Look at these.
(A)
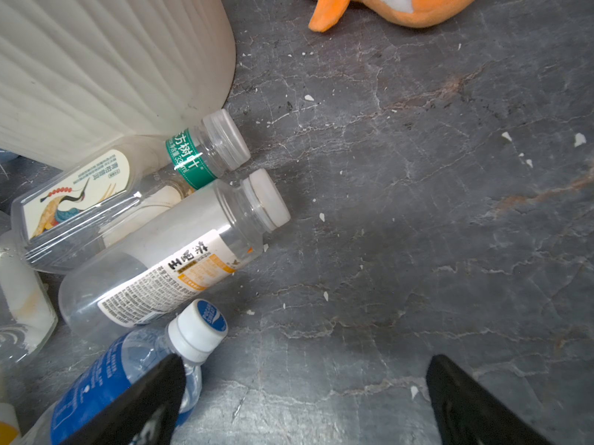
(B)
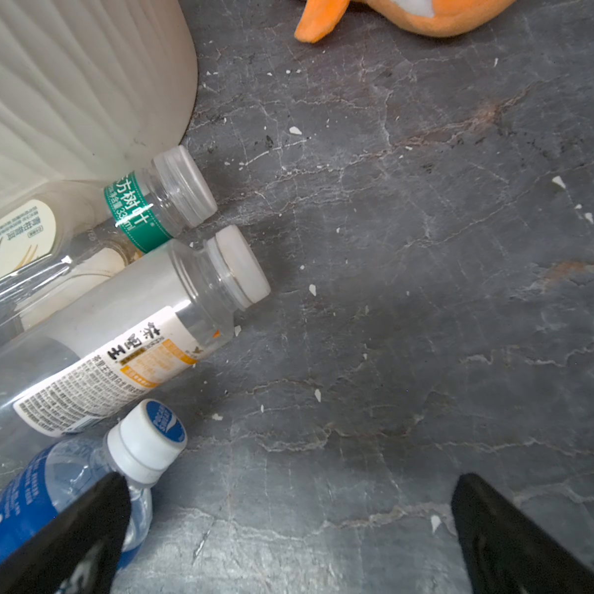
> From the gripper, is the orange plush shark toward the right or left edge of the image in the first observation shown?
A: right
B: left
A
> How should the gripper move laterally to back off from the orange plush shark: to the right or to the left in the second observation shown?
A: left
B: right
A
